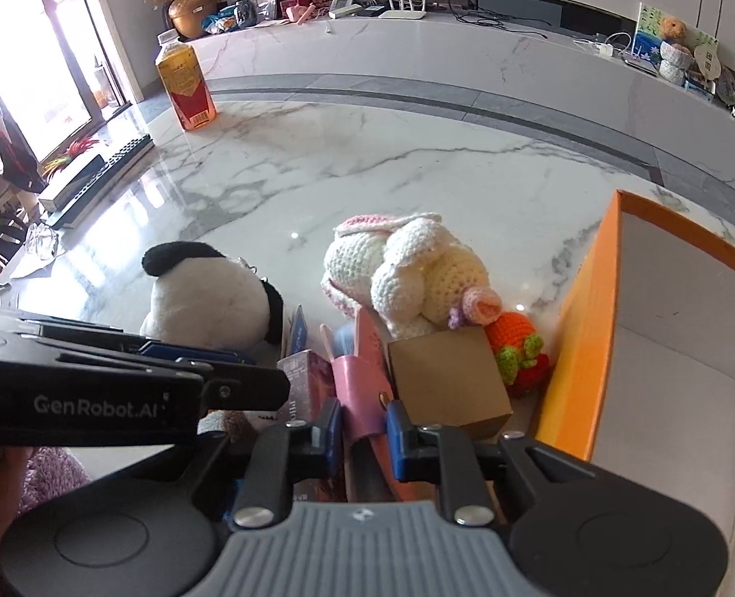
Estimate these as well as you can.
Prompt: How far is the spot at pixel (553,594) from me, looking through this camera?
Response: 33 mm.

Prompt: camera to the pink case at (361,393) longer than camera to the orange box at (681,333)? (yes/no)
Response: No.

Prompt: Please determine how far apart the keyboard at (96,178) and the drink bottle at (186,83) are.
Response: 193 mm.

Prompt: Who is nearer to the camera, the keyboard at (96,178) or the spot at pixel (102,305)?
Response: The spot at pixel (102,305).

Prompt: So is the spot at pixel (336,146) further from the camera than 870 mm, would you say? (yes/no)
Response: No.

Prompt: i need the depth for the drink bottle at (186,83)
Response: 441 mm.

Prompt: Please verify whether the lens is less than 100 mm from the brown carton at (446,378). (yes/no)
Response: No.

